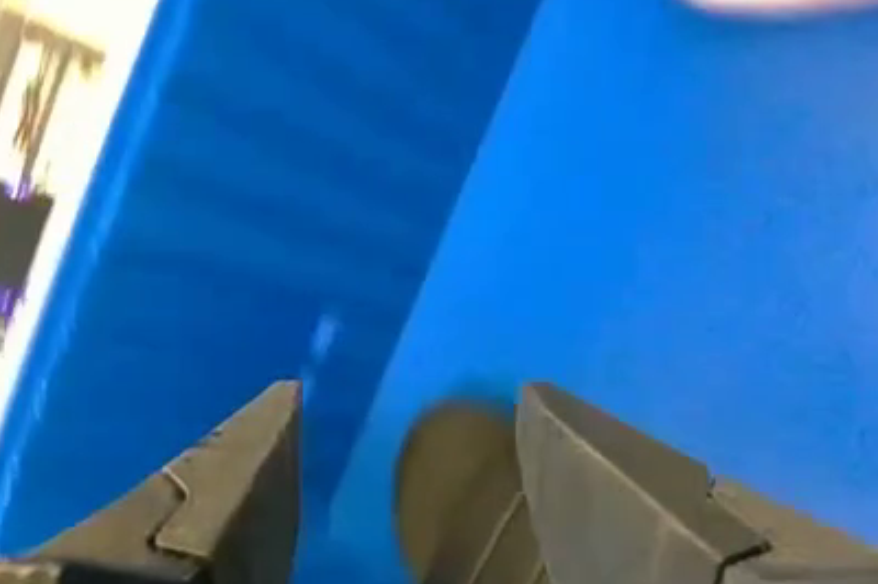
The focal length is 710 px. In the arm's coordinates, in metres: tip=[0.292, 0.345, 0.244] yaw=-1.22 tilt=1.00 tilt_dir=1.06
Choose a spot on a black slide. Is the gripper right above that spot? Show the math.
Black slide: pixel (455, 534)
Going straight down, the gripper lands at: (831, 493)
Gap right in the image ≈ -0.145 m
Gap up in the image ≈ -0.013 m
Image right, in the arm's axes = (cos(yaw), sin(yaw)) = (cos(-1.22), sin(-1.22)) = (0.344, -0.939)
Image up, in the arm's axes = (-sin(yaw), cos(yaw)) = (0.939, 0.344)
Move = gap right × image right + gap up × image up = -0.145 × (0.344, -0.939) + (-0.013) × (0.939, 0.344) = (-0.062, 0.132) m
Target = tip + move = (0.292, 0.345) + (-0.062, 0.132) = (0.230, 0.477) m
Distance to move = √((-0.062)² + 0.132²) = 0.146 m
Lined up (within 0.02 m)? 0.146 ≥ 0.02, so no
